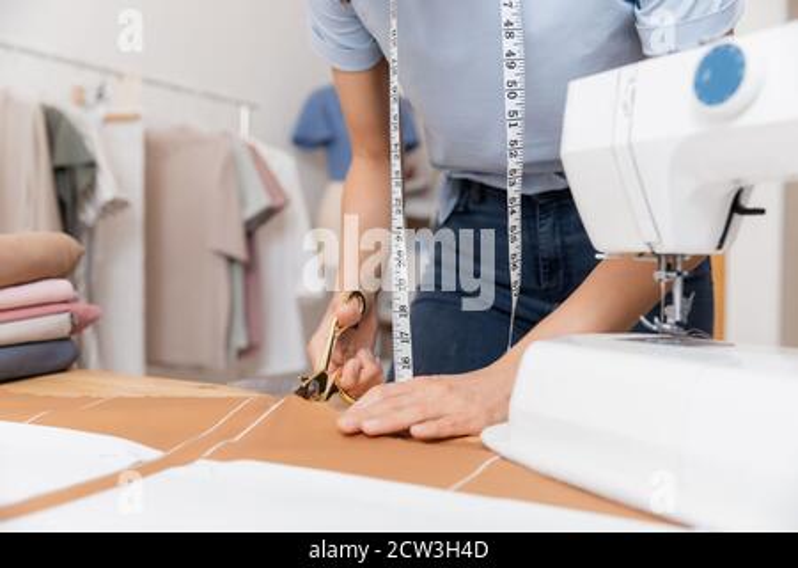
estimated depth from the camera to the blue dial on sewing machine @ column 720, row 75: 106.8 centimeters.
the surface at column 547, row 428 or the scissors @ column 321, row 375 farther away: The scissors @ column 321, row 375.
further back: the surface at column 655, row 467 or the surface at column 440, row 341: The surface at column 440, row 341.
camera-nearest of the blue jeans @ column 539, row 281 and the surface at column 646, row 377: The surface at column 646, row 377.
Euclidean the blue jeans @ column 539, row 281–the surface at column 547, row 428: 43.8 centimeters.
